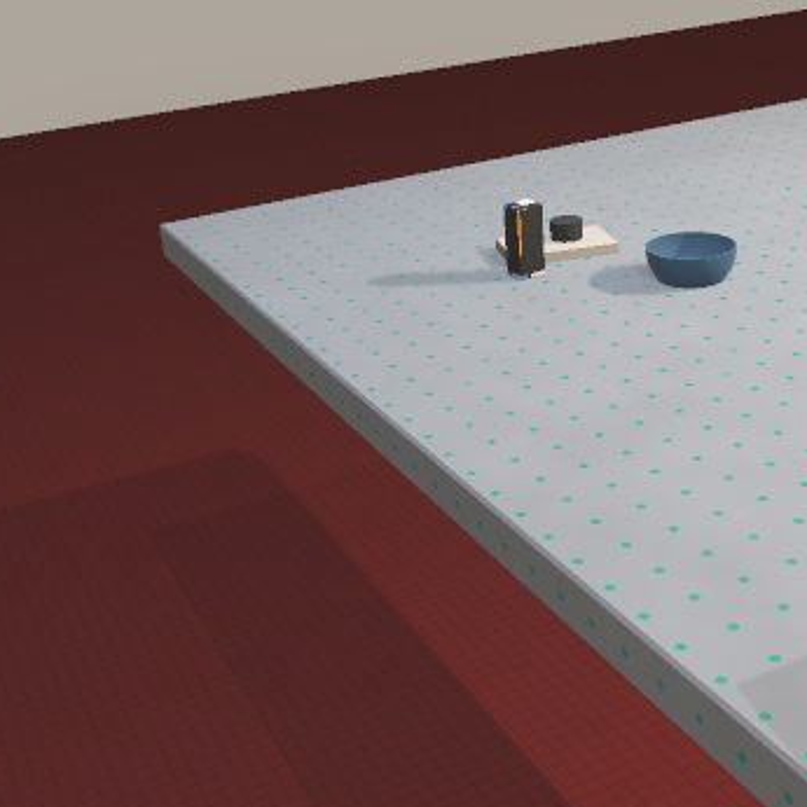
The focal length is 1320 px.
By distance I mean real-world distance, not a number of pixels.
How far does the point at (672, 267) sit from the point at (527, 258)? around 10.5 centimetres
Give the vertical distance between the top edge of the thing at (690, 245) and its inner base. around 1.9 centimetres
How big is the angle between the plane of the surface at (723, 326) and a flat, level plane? around 0°
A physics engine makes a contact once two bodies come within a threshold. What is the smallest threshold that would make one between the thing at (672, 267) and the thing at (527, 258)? around 7.2 centimetres
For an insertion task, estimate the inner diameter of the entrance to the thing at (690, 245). around 5.9 centimetres
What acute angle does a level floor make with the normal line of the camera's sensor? around 24°
